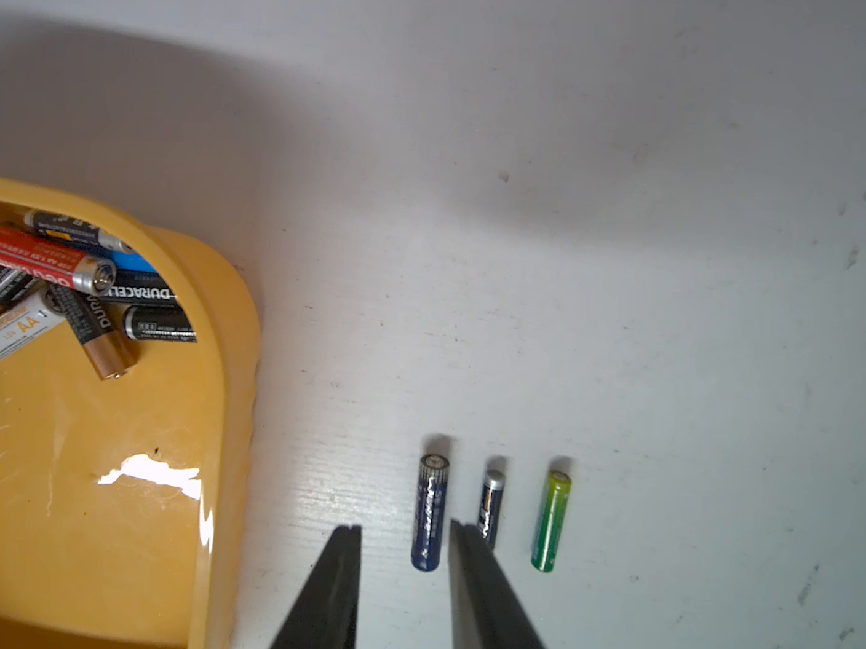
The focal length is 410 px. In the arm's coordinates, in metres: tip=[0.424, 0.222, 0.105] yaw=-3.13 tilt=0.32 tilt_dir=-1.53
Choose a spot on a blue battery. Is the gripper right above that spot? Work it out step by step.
Blue battery: at (434, 466)
Spot straight below the gripper: (403, 401)
Gap right in the image ≈ 0.014 m
Gap up in the image ≈ -0.023 m
Image right, in the arm's axes = (cos(yaw), sin(yaw)) = (cos(-3.13), sin(-3.13)) = (-1.000, -0.012)
Image up, in the arm's axes = (-sin(yaw), cos(yaw)) = (0.012, -1.000)
Move = gap right * image right + gap up * image up = 0.014 * (-1.000, -0.012) + (-0.023) * (0.012, -1.000) = (-0.014, 0.023) m
Target = tip + move = (0.424, 0.222) + (-0.014, 0.023) = (0.410, 0.245) m
Distance to move = sqrt((-0.014)^2 + 0.023^2) = 0.027 m
Lined up (within 0.02 m)? 0.027 >= 0.02, so no
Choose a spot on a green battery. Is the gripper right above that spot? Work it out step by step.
Green battery: at (557, 489)
Spot straight below the gripper: (403, 401)
Gap right in the image ≈ 0.068 m
Gap up in the image ≈ -0.035 m
Image right, in the arm's axes = (cos(yaw), sin(yaw)) = (cos(-3.13), sin(-3.13)) = (-1.000, -0.012)
Image up, in the arm's axes = (-sin(yaw), cos(yaw)) = (0.012, -1.000)
Move = gap right * image right + gap up * image up = 0.068 * (-1.000, -0.012) + (-0.035) * (0.012, -1.000) = (-0.068, 0.034) m
Target = tip + move = (0.424, 0.222) + (-0.068, 0.034) = (0.356, 0.256) m
Distance to move = sqrt((-0.068)^2 + 0.034^2) = 0.076 m
Lined up (within 0.02 m)? 0.076 >= 0.02, so no
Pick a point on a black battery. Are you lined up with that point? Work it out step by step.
Black battery: at (151, 322)
Spot straight below the gripper: (403, 401)
Gap right in the image ≈ -0.102 m
Gap up in the image ≈ 0.036 m
Image right, in the arm's axes = (cos(yaw), sin(yaw)) = (cos(-3.13), sin(-3.13)) = (-1.000, -0.012)
Image up, in the arm's axes = (-sin(yaw), cos(yaw)) = (0.012, -1.000)
Move = gap right * image right + gap up * image up = -0.102 * (-1.000, -0.012) + 0.036 * (0.012, -1.000) = (0.102, -0.035) m
Target = tip + move = (0.424, 0.222) + (0.102, -0.035) = (0.526, 0.187) m
Distance to move = sqrt(0.102^2 + (-0.035)^2) = 0.108 m
Lined up (within 0.02 m)? 0.108 >= 0.02, so no
